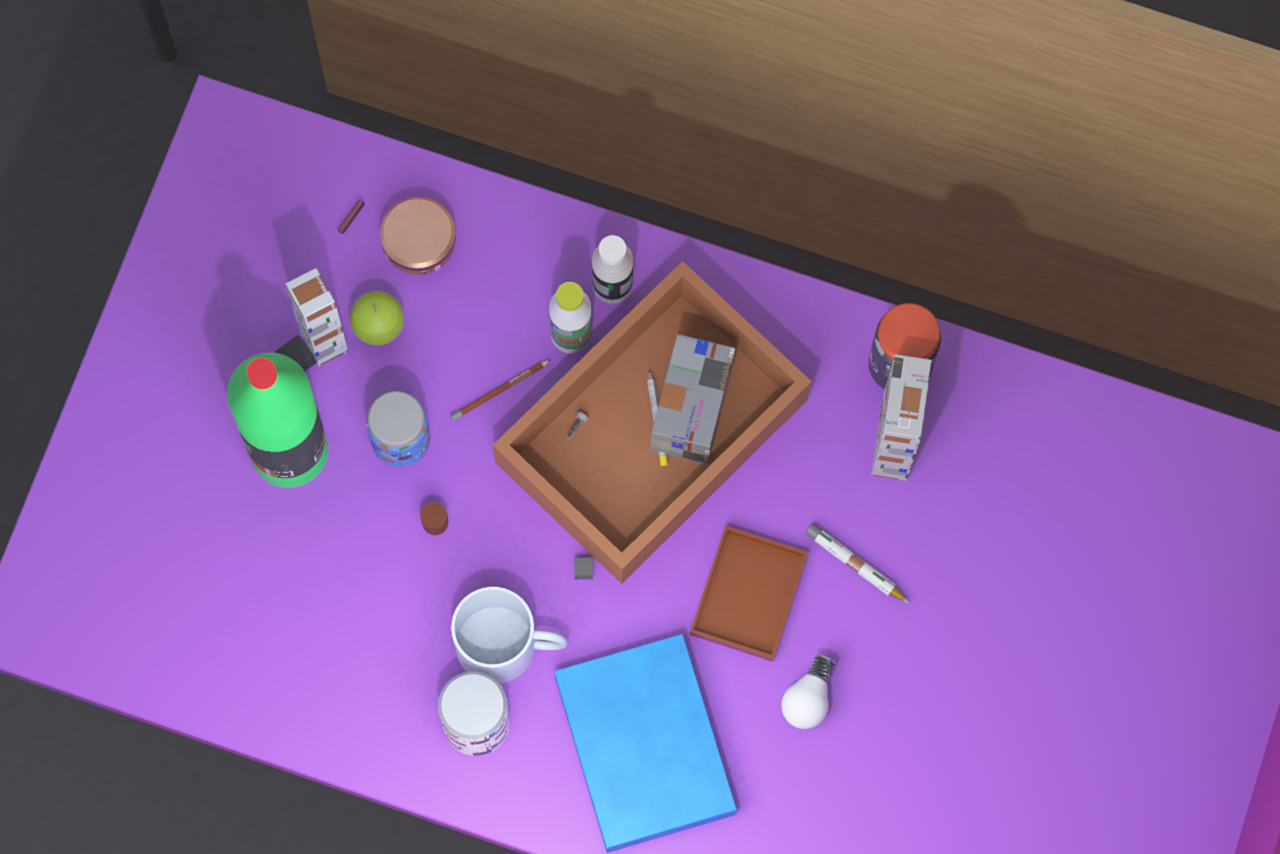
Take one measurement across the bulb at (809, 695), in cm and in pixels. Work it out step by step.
Actual span ≈ 8.4 cm
Opposite edges: (795, 725), (828, 658)
Span in the image = √((828 − 795)² + (725 − 658)²) = 75 px
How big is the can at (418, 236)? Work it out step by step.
Actual span ≈ 9.0 cm
Opposite edges: (418, 197), (418, 274)
Span in the image = 274 − 197 = 77 px
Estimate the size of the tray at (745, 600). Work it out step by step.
Actual span ≈ 12.9 cm
Opposite edges: (731, 647), (766, 539)
Span in the image = √((766 − 731)² + (647 − 539)²) = 114 px
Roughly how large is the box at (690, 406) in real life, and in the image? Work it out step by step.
Actual span ≈ 13.4 cm
Opposite edges: (677, 457), (707, 341)
Span in the image = √((707 − 677)² + (457 − 341)²) = 120 px
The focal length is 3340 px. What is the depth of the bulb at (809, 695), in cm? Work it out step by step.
Depth = focal length × actual span / span in the image = 3340 × 8.4 / 75 = 374.1 cm
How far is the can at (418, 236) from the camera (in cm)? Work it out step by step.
Depth = focal length × actual span / span in the image = 3340 × 9.0 / 77 = 390.4 cm
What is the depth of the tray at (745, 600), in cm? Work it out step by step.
Depth = focal length × actual span / span in the image = 3340 × 12.9 / 114 = 377.9 cm
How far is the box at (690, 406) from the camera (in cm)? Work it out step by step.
Depth = focal length × actual span / span in the image = 3340 × 13.4 / 120 = 373.0 cm
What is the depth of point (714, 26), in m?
3.966
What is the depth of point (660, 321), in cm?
379.8
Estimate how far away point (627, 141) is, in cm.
444.4
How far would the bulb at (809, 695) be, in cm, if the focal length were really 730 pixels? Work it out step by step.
Depth = focal length × actual span / span in the image = 730 × 8.4 / 75 = 81.8 cm
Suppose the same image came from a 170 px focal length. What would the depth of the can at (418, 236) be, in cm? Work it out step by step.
Depth = focal length × actual span / span in the image = 170 × 9.0 / 77 = 19.9 cm
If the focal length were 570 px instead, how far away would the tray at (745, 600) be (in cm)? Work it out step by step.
Depth = focal length × actual span / span in the image = 570 × 12.9 / 114 = 64.5 cm
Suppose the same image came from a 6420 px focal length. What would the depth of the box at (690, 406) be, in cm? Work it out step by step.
Depth = focal length × actual span / span in the image = 6420 × 13.4 / 120 = 716.9 cm
